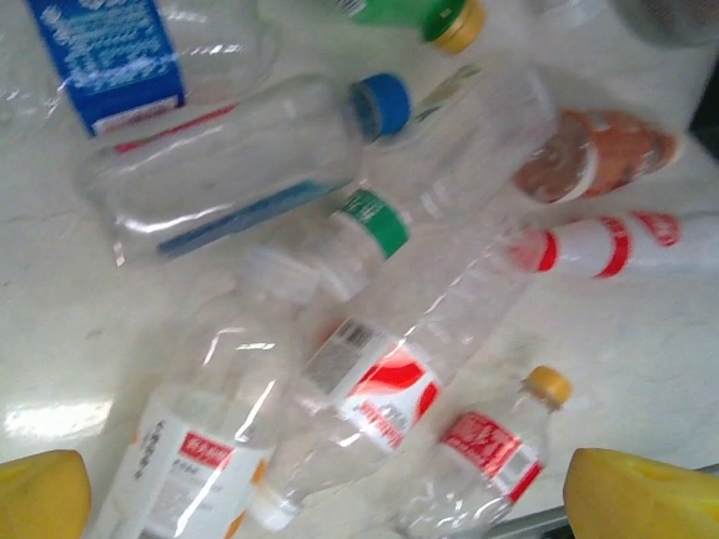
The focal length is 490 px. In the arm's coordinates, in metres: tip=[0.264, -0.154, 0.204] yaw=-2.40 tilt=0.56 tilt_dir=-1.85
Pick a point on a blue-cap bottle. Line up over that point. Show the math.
Blue-cap bottle: at (242, 165)
Where the gripper would land: (156, 305)
Offset right in the image ≈ 0.031 m
Offset up in the image ≈ 0.068 m
Image right, in the arm's axes = (cos(yaw), sin(yaw)) = (cos(-2.40), sin(-2.40)) = (-0.737, -0.675)
Image up, in the arm's axes = (-sin(yaw), cos(yaw)) = (0.675, -0.737)
Move = offset right × image right + offset up × image up = 0.031 × (-0.737, -0.675) + 0.068 × (0.675, -0.737) = (0.023, -0.071) m
Target = tip + move = (0.264, -0.154) + (0.023, -0.071) = (0.287, -0.225) m
Length of the move = √(0.023² + (-0.071)²) = 0.075 m
Lined up to begin with (within 0.02 m)? 0.075 ≥ 0.02, so no
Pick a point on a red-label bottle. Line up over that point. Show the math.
Red-label bottle: at (386, 389)
Where the gripper would land: (156, 305)
Offset right in the image ≈ 0.102 m
Offset up in the image ≈ -0.044 m
Image right, in the arm's axes = (cos(yaw), sin(yaw)) = (cos(-2.40), sin(-2.40)) = (-0.737, -0.675)
Image up, in the arm's axes = (-sin(yaw), cos(yaw)) = (0.675, -0.737)
Move = offset right × image right + offset up × image up = 0.102 × (-0.737, -0.675) + (-0.044) × (0.675, -0.737) = (-0.105, -0.036) m
Target = tip + move = (0.264, -0.154) + (-0.105, -0.036) = (0.159, -0.190) m
Length of the move = √((-0.105)² + (-0.036)²) = 0.111 m
Lined up to begin with (within 0.02 m)? 0.111 ≥ 0.02, so no
